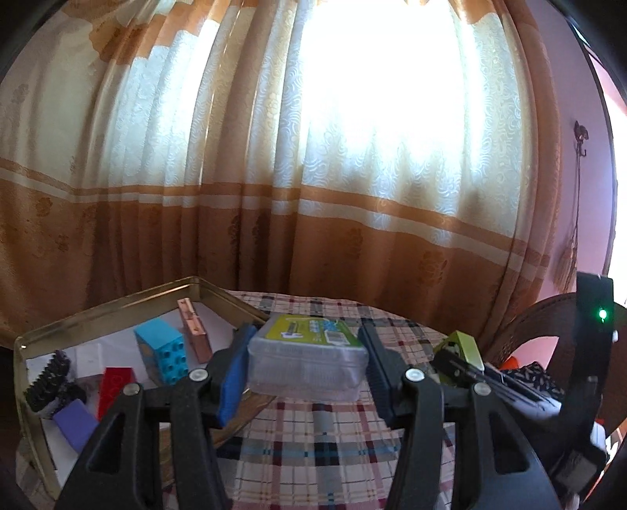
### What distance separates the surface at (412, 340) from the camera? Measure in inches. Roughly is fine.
13 in

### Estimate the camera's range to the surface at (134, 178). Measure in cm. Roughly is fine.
72 cm

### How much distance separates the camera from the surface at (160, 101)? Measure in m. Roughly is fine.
0.58 m

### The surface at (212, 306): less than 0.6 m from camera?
yes

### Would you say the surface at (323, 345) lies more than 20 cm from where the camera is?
no

